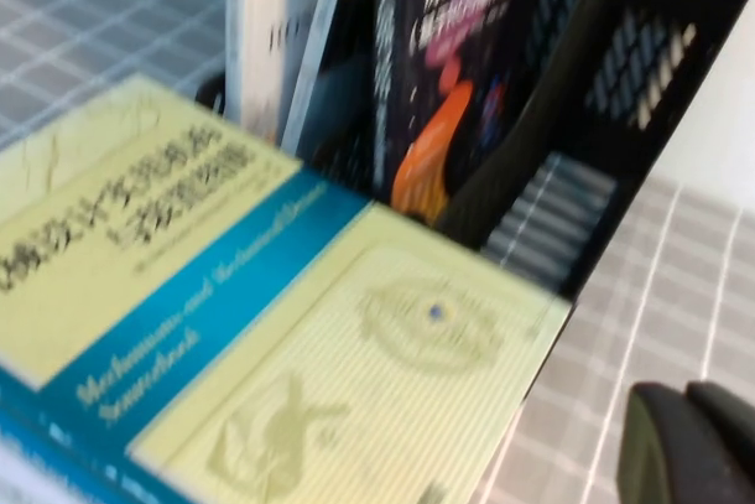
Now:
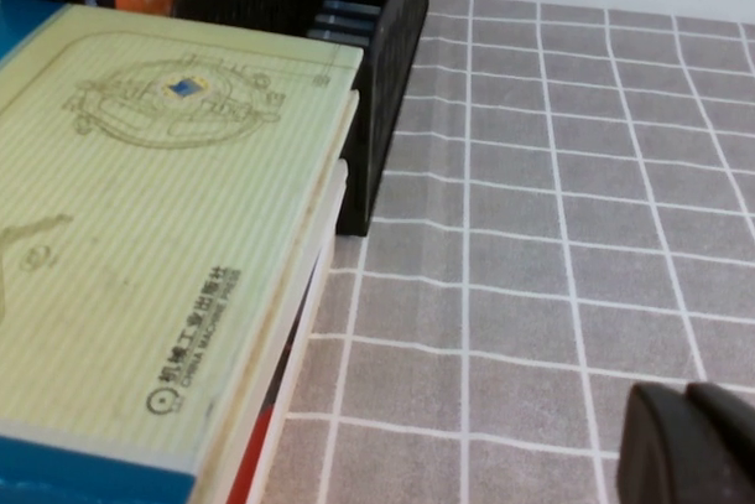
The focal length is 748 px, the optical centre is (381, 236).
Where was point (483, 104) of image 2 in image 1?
[657, 302]
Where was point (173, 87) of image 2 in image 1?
[429, 309]
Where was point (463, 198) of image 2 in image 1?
[612, 395]
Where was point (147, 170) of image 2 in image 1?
[401, 383]
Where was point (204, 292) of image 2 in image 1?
[420, 502]
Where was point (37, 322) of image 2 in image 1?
[320, 491]
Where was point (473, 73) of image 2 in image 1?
[657, 268]
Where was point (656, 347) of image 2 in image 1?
out of view
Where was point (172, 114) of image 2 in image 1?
[424, 336]
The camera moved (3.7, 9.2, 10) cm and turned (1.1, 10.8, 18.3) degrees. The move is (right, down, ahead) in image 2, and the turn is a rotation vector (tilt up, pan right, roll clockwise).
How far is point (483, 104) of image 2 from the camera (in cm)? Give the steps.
In image 1: (657, 302)
Lens distortion: small
Corrected for the turn = (657, 302) rotated by (-1.1, -10.8, -18.3) degrees = (516, 249)
Disparity in y = 249 - 104 = 145 px
Pixels from centre = 249 - 236 = 13 px
Depth = (focal length · move down - pixels from centre · move ahead) / disparity = (748 · 9.2 - 13 · 10) / 145 = (6881.6 - 130) / 145 = 6751.6 / 145 = 46.6 cm
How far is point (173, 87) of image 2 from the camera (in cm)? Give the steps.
In image 1: (429, 309)
Lens distortion: small
Corrected for the turn = (429, 309) rotated by (-1.1, -10.8, -18.3) degrees = (313, 327)
Disparity in y = 327 - 87 = 240 px
Pixels from centre = 327 - 236 = 91 px
Depth = (focal length · move down - pixels from centre · move ahead) / disparity = (748 · 9.2 - 91 · 10) / 240 = (6881.6 - 910) / 240 = 5971.6 / 240 = 24.9 cm
